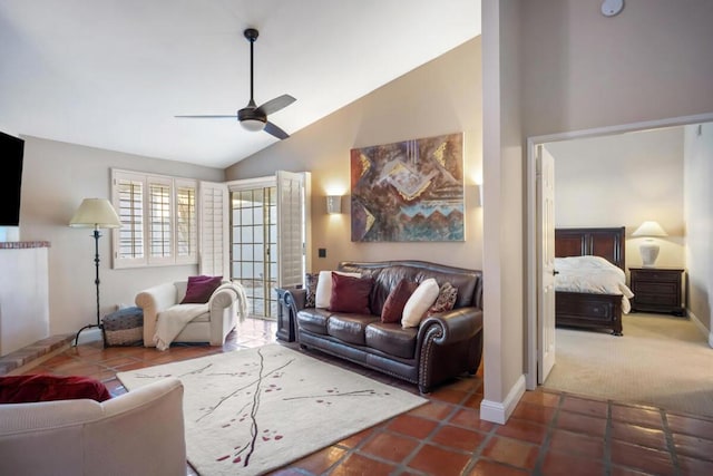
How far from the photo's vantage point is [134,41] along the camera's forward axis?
3.28 metres

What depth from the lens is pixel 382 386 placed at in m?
3.32

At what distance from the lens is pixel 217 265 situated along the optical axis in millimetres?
6289

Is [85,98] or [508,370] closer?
[508,370]

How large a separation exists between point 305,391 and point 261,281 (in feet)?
10.5

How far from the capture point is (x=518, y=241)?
3152mm

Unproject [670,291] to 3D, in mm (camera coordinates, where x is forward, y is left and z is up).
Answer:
(6086, -4980, -849)

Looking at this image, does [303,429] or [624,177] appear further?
[624,177]

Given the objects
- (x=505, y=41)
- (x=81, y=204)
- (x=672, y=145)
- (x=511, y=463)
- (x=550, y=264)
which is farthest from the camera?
(x=672, y=145)

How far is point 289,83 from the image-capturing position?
14.6 ft

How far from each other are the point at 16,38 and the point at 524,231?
14.5ft

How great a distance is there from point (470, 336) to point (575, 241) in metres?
5.04

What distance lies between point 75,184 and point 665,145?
360 inches

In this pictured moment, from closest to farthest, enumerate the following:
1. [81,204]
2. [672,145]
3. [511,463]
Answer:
[511,463]
[81,204]
[672,145]

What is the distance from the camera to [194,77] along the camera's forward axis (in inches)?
155

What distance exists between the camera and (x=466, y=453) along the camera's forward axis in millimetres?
2312

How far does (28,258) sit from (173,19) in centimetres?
302

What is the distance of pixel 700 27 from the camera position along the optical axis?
2.61 meters

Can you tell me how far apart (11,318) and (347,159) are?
13.5 ft

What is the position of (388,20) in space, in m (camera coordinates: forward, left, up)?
(3.71, -0.31, 2.10)

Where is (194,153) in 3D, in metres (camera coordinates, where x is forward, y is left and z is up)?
(5.82, 2.46, 1.29)

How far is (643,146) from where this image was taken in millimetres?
6789
